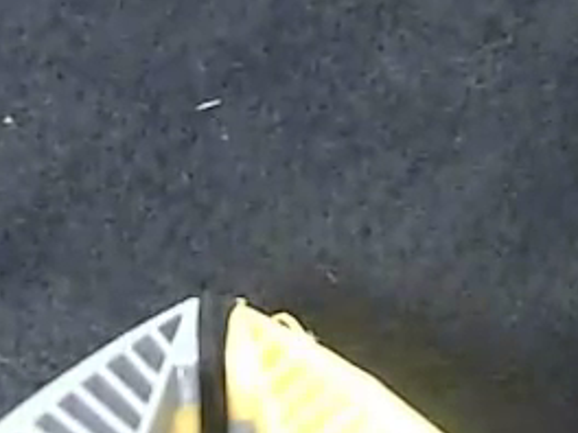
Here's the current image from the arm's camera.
How far does the camera sit from the spot at pixel (58, 125)?
134 millimeters
distance from camera to the spot at pixel (428, 316)?
134 millimeters
Distance of the spot at pixel (12, 116) relative to the spot at pixel (88, 276)?
24 millimeters
